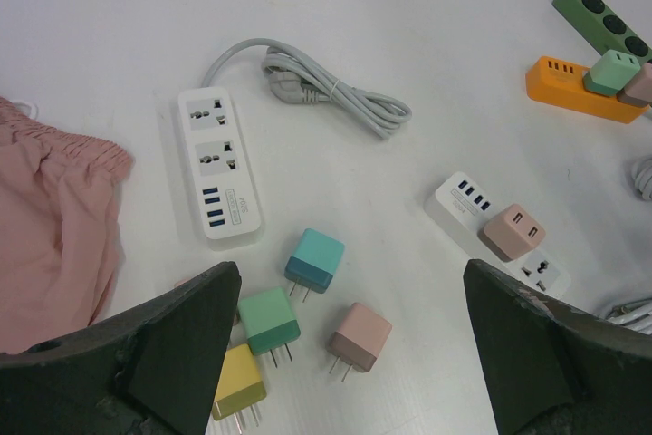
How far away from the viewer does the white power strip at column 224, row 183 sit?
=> Approximately 35 centimetres.
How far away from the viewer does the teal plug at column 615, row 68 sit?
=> Approximately 46 centimetres.
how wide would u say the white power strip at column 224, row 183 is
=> It's about 5 centimetres across.
